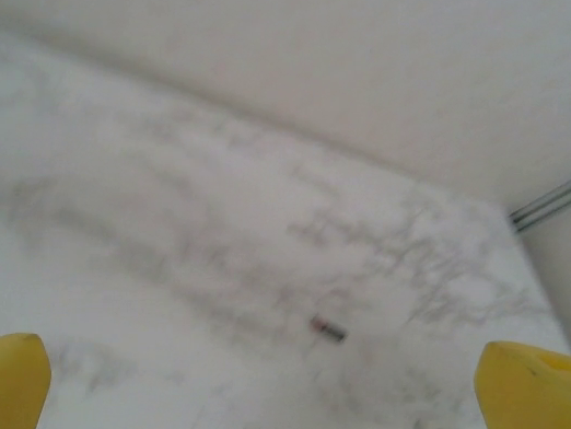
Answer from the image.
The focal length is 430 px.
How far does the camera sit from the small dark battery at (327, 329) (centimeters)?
It's 46.6 cm away.

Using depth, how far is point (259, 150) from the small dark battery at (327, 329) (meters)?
Close to 0.248 m.

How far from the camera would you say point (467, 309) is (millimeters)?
Point (467, 309) sits about 638 mm away.

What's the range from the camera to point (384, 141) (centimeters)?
It's about 67.9 cm away.

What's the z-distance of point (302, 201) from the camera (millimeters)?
Roughly 562 mm.

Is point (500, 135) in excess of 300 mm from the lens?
Yes.

